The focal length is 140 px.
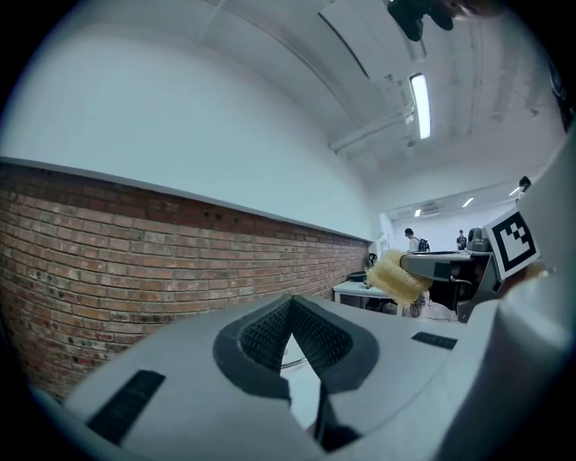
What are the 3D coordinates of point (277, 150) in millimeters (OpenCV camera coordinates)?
(-102, -668, 1054)

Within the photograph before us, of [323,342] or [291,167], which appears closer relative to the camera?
[323,342]

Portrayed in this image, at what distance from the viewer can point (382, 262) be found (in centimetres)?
19.4

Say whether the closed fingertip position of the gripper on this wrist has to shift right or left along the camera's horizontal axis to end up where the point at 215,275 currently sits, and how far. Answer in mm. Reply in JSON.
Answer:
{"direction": "left", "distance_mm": 438}

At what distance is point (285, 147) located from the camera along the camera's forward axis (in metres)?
1.14

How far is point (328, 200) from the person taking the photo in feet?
5.05

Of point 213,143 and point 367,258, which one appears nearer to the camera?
point 213,143

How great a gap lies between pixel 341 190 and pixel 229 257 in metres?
1.74

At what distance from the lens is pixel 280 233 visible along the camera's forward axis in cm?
111.6

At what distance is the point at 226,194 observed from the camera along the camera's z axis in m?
0.70

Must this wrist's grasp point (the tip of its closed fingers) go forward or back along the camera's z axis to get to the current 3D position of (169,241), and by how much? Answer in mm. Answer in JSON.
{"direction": "forward", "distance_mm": 459}

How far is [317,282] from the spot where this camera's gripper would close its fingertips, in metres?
1.38

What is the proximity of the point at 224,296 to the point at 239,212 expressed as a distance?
0.55 metres

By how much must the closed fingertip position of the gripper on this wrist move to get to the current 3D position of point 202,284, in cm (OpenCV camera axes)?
(-49.3, 24.8, 53.8)

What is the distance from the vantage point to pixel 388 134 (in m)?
1.92

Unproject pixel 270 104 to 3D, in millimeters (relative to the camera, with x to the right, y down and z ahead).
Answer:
(-196, -1269, 1087)

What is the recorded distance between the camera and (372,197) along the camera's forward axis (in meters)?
3.09

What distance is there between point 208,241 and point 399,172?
399.9cm

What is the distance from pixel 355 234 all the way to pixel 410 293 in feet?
6.76

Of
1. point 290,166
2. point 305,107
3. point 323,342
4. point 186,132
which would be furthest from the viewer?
point 305,107

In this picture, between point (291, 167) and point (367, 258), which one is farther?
point (367, 258)

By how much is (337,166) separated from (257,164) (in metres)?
1.54

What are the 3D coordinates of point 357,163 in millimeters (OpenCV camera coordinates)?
(1544, -1508, 2724)

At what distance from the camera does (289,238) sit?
1.18 m

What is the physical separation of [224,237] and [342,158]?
240.0cm

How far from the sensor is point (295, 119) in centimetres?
136.5

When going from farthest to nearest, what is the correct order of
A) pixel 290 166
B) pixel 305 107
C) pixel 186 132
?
pixel 305 107
pixel 290 166
pixel 186 132
